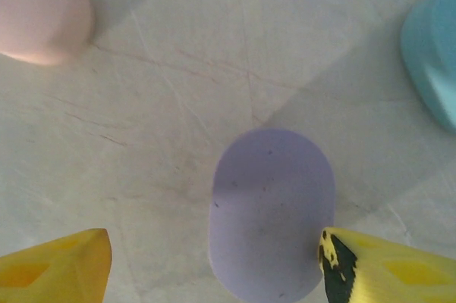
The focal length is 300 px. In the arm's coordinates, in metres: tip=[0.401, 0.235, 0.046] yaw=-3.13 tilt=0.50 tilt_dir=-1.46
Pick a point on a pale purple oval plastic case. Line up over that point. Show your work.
Pale purple oval plastic case: at (272, 217)
Where the gripper would land: (215, 239)
Error right in the image ≈ 0.019 m
Error up in the image ≈ 0.008 m
Image right, in the arm's axes = (cos(yaw), sin(yaw)) = (cos(-3.13), sin(-3.13)) = (-1.000, -0.012)
Image up, in the arm's axes = (-sin(yaw), cos(yaw)) = (0.012, -1.000)
Move = error right * image right + error up * image up = 0.019 * (-1.000, -0.012) + 0.008 * (0.012, -1.000) = (-0.019, -0.008) m
Goal = tip + move = (0.401, 0.235) + (-0.019, -0.008) = (0.382, 0.227) m
Length of the move = sqrt((-0.019)^2 + (-0.008)^2) = 0.021 m
Lined up before moving (within 0.02 m)? 0.021 >= 0.02, so no
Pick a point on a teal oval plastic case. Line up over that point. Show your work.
Teal oval plastic case: at (435, 63)
Where the gripper would land: (215, 239)
Error right in the image ≈ 0.073 m
Error up in the image ≈ 0.056 m
Image right, in the arm's axes = (cos(yaw), sin(yaw)) = (cos(-3.13), sin(-3.13)) = (-1.000, -0.012)
Image up, in the arm's axes = (-sin(yaw), cos(yaw)) = (0.012, -1.000)
Move = error right * image right + error up * image up = 0.073 * (-1.000, -0.012) + 0.056 * (0.012, -1.000) = (-0.072, -0.057) m
Goal = tip + move = (0.401, 0.235) + (-0.072, -0.057) = (0.329, 0.178) m
Length of the move = sqrt((-0.072)^2 + (-0.057)^2) = 0.092 m
Lined up before moving (within 0.02 m)? 0.092 >= 0.02, so no
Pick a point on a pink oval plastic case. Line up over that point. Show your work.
Pink oval plastic case: at (24, 6)
Where the gripper would land: (215, 239)
Error right in the image ≈ -0.066 m
Error up in the image ≈ 0.080 m
Image right, in the arm's axes = (cos(yaw), sin(yaw)) = (cos(-3.13), sin(-3.13)) = (-1.000, -0.012)
Image up, in the arm's axes = (-sin(yaw), cos(yaw)) = (0.012, -1.000)
Move = error right * image right + error up * image up = -0.066 * (-1.000, -0.012) + 0.080 * (0.012, -1.000) = (0.067, -0.079) m
Goal = tip + move = (0.401, 0.235) + (0.067, -0.079) = (0.468, 0.156) m
Length of the move = sqrt(0.067^2 + (-0.079)^2) = 0.104 m
Lined up before moving (within 0.02 m)? 0.104 >= 0.02, so no
